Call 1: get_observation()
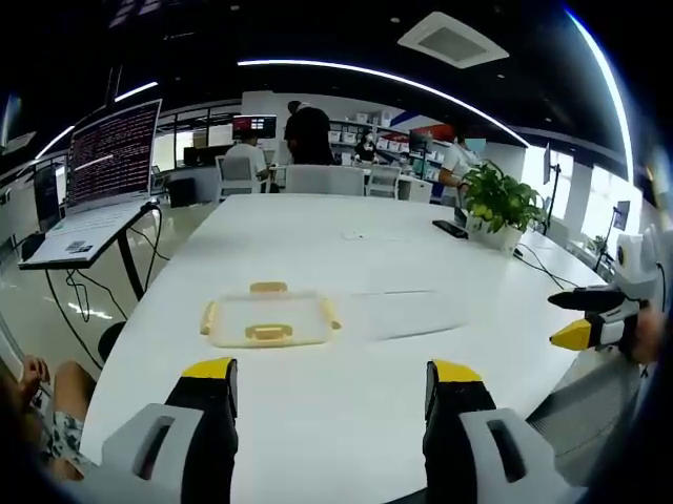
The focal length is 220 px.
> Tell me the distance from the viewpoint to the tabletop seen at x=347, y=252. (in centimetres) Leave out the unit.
53.6
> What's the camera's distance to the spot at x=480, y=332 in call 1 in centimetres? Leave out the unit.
30.9
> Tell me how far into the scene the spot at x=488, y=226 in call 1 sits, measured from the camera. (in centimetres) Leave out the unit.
72.4
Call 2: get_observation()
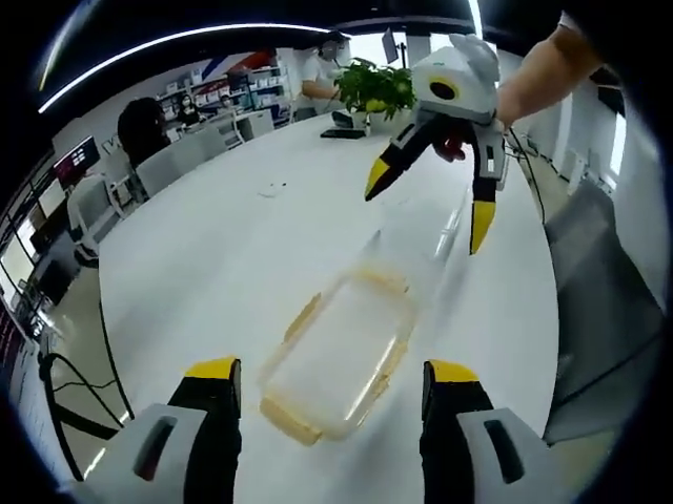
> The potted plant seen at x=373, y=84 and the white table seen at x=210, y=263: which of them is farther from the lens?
potted plant
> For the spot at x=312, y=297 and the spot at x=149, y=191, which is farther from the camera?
spot at x=149, y=191
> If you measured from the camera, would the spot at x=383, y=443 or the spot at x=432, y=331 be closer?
spot at x=383, y=443
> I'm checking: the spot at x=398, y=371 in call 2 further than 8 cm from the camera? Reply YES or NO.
YES
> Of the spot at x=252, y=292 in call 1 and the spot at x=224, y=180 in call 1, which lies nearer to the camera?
spot at x=252, y=292 in call 1
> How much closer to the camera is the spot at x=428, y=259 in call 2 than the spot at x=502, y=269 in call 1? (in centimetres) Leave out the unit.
26.1
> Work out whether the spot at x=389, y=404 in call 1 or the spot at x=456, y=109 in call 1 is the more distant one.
spot at x=456, y=109 in call 1
